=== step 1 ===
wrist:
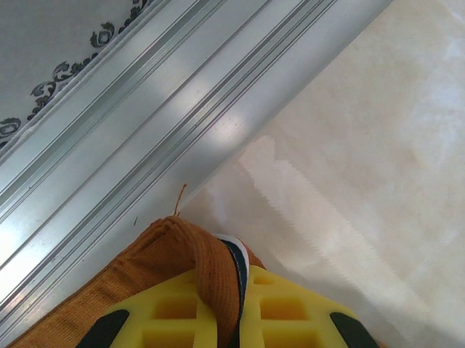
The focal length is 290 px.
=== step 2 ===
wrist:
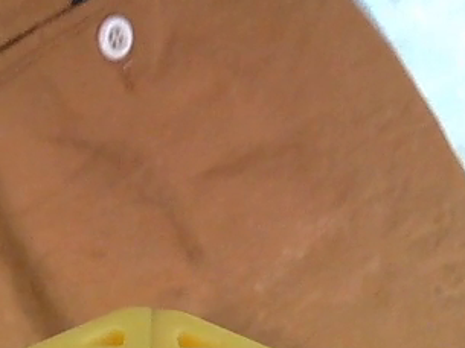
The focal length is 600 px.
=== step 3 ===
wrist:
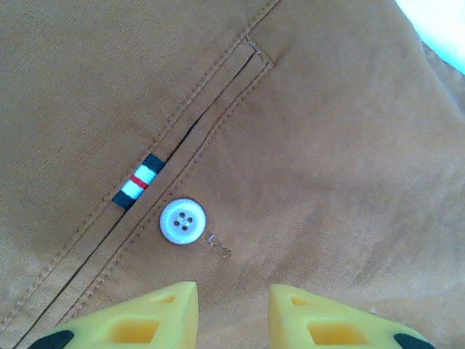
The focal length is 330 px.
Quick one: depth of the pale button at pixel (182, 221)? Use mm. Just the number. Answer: 148
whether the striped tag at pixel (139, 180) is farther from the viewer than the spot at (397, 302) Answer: no
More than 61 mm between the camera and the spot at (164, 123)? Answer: yes
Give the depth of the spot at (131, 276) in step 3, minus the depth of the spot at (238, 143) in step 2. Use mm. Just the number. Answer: -122
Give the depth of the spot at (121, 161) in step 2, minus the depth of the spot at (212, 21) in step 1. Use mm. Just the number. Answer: 129
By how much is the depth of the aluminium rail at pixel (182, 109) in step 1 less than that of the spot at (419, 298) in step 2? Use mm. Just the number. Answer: 206
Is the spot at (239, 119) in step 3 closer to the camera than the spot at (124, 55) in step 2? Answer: yes
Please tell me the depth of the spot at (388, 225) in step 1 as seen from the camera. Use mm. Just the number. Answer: 108
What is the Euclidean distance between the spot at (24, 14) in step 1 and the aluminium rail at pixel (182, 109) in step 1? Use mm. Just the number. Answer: 54
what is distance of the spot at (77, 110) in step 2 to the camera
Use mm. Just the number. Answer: 227
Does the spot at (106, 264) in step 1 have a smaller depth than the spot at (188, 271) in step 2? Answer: yes
